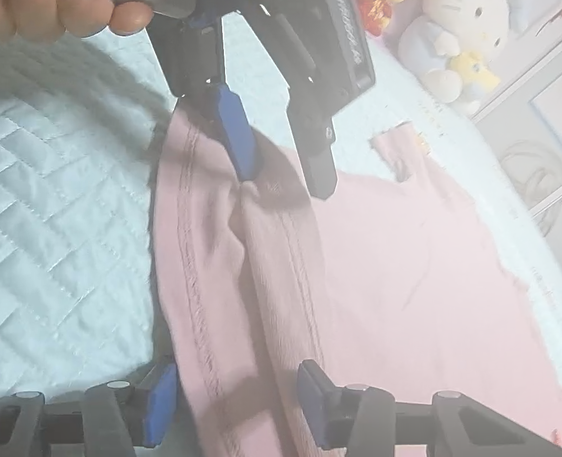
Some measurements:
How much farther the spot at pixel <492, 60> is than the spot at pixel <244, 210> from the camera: 112cm.
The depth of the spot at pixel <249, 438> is 14cm.
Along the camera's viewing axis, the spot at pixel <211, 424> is 14cm out.
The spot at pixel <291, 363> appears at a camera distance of 16cm.
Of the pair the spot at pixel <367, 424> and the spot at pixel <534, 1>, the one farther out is the spot at pixel <534, 1>.
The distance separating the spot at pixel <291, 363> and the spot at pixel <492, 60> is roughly 158cm.
